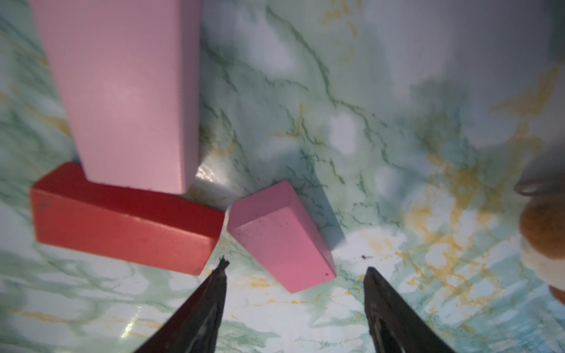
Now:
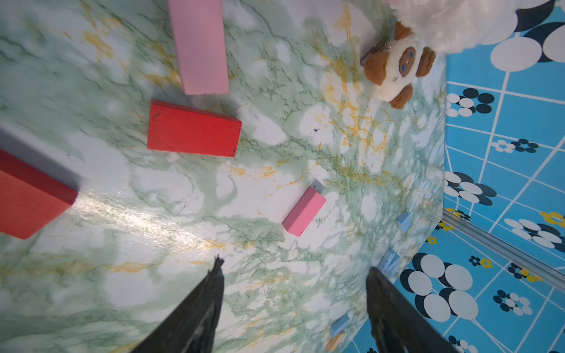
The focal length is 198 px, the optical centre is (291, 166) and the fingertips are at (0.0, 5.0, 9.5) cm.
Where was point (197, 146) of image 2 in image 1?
[126, 254]
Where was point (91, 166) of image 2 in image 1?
out of view
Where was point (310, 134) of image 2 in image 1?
[352, 259]
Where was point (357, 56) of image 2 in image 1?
[516, 174]
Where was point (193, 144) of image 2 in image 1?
[118, 251]
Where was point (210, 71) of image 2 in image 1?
[140, 159]
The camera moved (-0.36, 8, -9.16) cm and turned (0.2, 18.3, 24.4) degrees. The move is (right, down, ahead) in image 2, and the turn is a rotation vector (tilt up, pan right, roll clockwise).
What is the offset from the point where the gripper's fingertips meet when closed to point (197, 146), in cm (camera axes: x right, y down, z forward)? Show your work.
Same point in image 1: (126, 254)
Lens distortion: small
Corrected for the turn = (126, 254) rotated by (-0.2, -18.3, -24.4) degrees = (61, 388)
Disparity in y = 388 - 146 = 242 px
Pixels from centre = 388 - 166 = 222 px
Depth = (focal length * move down - pixels from centre * move ahead) / disparity = (198 * 8 - 222 * (-9.16)) / 242 = (1584 - (-2033.52)) / 242 = 3617.52 / 242 = 14.9 cm
Right of the camera = (x - centre x) * depth / focal length = (197 - 291) * 14.9 / 198 = -7.1 cm
Down from the camera = (y - centre y) * depth / focal length = (146 - 166) * 14.9 / 198 = -1.5 cm
From the fingertips = (right, down, depth) - fingertips = (-7.1, -1.5, 14.9) - (0.0, 5.0, 9.5) = (-7.1, -6.5, 5.4) cm
Between the fingers? no
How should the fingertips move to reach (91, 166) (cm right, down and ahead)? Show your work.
Same point in image 1: out of view, so can't triangulate
Estimated depth: about 13.1 cm
Right of the camera = (x - centre x) * depth / focal length = (91 - 291) * 13.1 / 198 = -13.2 cm
Down from the camera = (y - centre y) * depth / focal length = (166 - 166) * 13.1 / 198 = 0.0 cm
From the fingertips = (right, down, depth) - fingertips = (-13.2, 0.0, 13.1) - (0.0, 5.0, 9.5) = (-13.2, -5.0, 3.6) cm
Between the fingers? no
